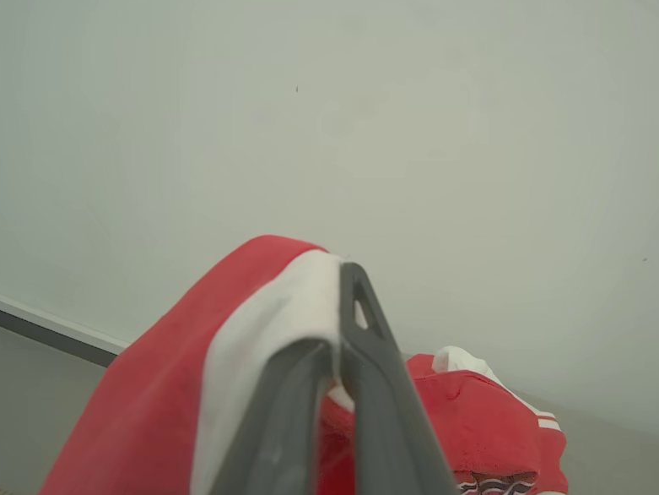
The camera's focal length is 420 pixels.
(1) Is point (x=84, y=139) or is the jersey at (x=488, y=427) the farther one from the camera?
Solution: point (x=84, y=139)
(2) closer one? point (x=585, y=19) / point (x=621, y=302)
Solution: point (x=585, y=19)
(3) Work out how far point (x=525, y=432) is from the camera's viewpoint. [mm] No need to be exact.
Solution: around 290 millimeters
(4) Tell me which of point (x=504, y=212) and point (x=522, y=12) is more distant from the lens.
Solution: point (x=504, y=212)
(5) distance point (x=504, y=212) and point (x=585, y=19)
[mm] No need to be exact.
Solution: around 253 millimeters
